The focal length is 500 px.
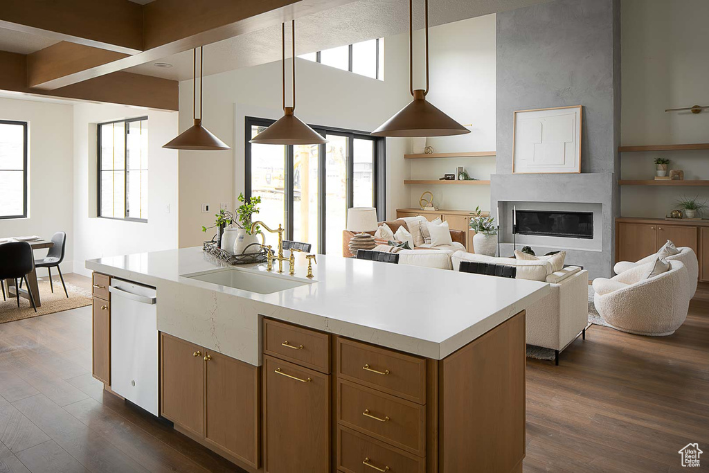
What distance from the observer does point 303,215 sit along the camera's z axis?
741 cm

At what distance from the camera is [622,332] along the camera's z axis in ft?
15.3

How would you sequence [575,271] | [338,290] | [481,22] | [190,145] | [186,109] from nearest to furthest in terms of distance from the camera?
[338,290] < [190,145] < [575,271] < [186,109] < [481,22]

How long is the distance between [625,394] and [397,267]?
1749 millimetres

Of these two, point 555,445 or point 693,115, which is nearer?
point 555,445

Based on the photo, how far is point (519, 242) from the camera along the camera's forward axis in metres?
8.16

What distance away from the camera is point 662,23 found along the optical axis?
718cm

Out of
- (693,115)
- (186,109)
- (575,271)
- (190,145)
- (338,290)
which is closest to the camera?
(338,290)

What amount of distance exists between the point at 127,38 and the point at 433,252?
9.39 feet

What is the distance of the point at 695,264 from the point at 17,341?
6404 mm

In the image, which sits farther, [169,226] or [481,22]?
[481,22]

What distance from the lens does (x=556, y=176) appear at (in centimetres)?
745

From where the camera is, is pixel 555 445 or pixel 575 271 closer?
pixel 555 445

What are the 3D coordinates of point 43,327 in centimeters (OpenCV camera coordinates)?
(-301, 89, 485)

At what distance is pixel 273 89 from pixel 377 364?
5.60 m

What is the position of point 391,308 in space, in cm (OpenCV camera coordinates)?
(16, 30, 210)

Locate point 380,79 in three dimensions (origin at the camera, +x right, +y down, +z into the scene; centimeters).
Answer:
(46, -280, 889)

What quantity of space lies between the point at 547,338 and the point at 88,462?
3.19m

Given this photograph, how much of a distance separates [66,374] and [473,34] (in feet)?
27.2

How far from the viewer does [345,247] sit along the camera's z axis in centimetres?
710

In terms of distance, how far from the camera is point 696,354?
408cm

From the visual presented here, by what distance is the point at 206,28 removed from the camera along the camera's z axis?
9.00 feet

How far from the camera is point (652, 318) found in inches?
174
